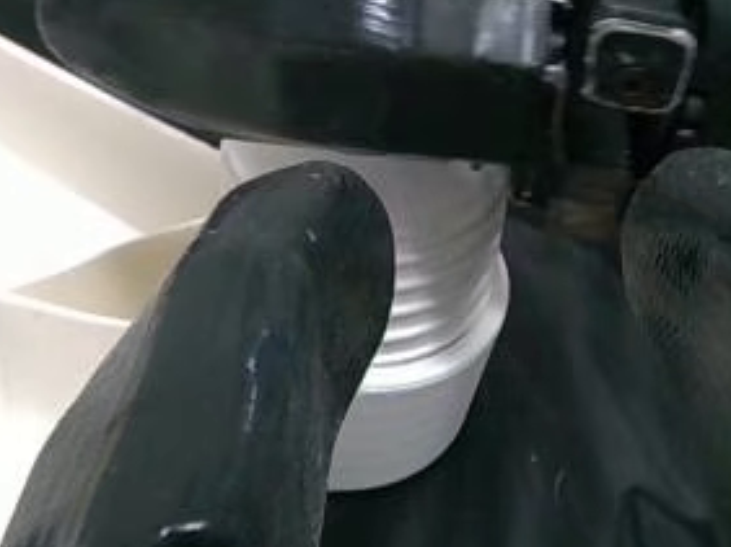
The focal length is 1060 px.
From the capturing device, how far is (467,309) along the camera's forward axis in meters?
0.18

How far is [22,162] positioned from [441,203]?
10.9cm

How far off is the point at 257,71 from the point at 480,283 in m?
0.07

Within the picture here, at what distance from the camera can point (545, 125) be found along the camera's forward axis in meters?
0.12

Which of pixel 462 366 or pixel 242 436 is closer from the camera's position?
pixel 242 436

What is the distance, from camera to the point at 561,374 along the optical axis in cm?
22.1

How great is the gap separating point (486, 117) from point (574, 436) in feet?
0.35

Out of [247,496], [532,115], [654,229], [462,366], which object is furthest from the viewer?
[462,366]

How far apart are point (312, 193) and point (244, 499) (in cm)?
3.8

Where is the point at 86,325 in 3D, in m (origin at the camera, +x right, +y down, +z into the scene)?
(-0.043, 0.008, 0.166)

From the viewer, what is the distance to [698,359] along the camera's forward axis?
0.08 metres

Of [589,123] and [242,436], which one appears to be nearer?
[242,436]

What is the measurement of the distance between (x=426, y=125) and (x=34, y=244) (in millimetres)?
111

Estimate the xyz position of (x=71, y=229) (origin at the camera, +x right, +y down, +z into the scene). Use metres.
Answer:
(-0.057, -0.009, 0.210)

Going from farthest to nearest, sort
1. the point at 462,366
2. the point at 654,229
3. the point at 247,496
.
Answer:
1. the point at 462,366
2. the point at 654,229
3. the point at 247,496

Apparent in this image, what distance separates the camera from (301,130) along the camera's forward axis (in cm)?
12.2

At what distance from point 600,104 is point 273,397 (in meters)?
0.07

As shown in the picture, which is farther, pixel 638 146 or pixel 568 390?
pixel 568 390

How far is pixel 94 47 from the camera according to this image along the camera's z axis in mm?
125

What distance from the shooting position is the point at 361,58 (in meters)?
0.12

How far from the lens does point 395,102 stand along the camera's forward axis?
0.390 ft

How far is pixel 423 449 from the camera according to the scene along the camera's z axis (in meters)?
0.19

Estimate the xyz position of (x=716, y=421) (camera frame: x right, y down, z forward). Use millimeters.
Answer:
(26, 11, 78)
